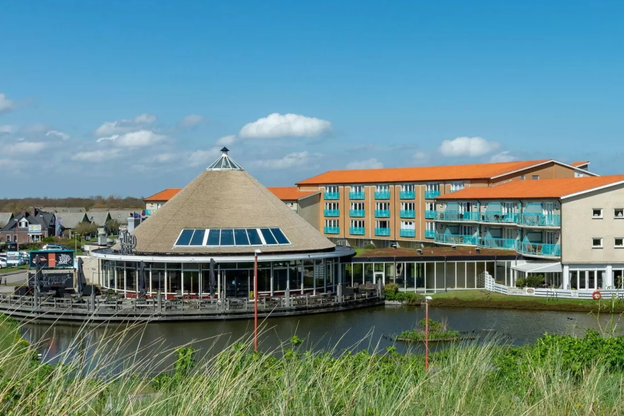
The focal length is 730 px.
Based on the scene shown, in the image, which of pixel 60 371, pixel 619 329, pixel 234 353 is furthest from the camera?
pixel 619 329

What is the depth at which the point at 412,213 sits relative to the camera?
61.5m

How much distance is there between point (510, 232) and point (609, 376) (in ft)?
120

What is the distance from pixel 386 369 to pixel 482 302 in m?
26.6

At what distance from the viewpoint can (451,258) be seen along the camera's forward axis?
4002cm

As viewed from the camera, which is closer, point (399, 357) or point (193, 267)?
point (399, 357)

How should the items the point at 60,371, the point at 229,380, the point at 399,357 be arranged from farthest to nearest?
1. the point at 399,357
2. the point at 229,380
3. the point at 60,371

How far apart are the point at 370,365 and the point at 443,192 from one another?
2014 inches

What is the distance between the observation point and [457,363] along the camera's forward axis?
835 cm

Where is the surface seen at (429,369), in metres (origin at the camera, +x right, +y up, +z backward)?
(1.44, -1.99, -8.95)

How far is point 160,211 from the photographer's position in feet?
130

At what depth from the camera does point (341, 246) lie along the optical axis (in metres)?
39.1

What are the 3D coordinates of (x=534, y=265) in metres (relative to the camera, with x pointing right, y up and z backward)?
(11.89, -3.08, -38.57)

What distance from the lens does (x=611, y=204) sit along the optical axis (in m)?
38.5

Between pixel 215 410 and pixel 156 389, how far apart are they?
395 cm

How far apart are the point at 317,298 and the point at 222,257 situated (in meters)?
4.85

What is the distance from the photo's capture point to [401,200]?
62322 millimetres

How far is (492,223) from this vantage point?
1795 inches

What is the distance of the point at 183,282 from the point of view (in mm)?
34653

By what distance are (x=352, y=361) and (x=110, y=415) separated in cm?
416

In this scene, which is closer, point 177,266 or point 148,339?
point 148,339

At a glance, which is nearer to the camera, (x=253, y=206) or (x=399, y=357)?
(x=399, y=357)

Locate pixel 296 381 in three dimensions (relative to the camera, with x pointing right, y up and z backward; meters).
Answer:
(-0.15, -1.68, -7.12)
